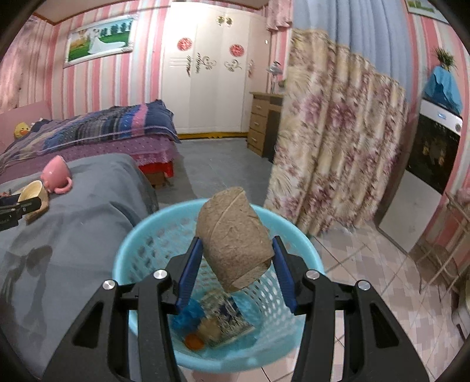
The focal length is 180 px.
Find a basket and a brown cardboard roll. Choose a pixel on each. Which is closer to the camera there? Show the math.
Basket: at (165, 235), depth ≈ 26.1 cm
Brown cardboard roll: at (238, 254), depth ≈ 10.3 cm
Compare the depths: 10.3 < 26.1
Closer: brown cardboard roll
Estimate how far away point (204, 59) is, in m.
1.939
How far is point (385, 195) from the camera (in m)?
0.990
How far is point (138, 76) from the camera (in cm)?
212.4
